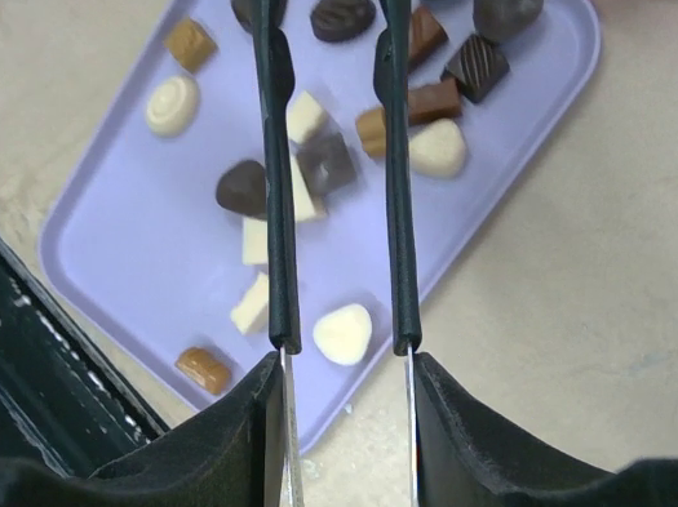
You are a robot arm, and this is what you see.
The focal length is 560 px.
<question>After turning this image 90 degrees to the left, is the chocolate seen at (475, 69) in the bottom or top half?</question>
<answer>Top</answer>
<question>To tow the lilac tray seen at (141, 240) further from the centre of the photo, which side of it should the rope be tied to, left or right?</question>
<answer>Left</answer>
